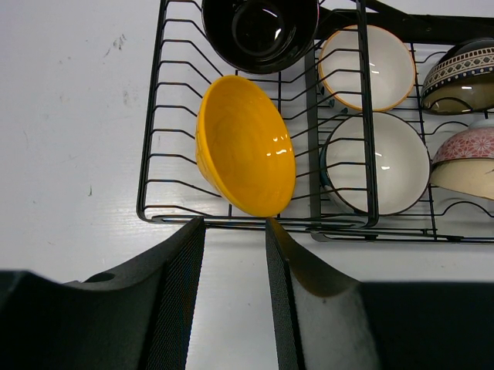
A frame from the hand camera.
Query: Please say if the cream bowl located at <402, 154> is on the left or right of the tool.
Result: right
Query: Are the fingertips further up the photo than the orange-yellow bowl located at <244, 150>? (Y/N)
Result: N
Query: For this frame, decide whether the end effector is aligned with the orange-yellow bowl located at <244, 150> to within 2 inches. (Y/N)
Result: N
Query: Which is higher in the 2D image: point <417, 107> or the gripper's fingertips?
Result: point <417, 107>
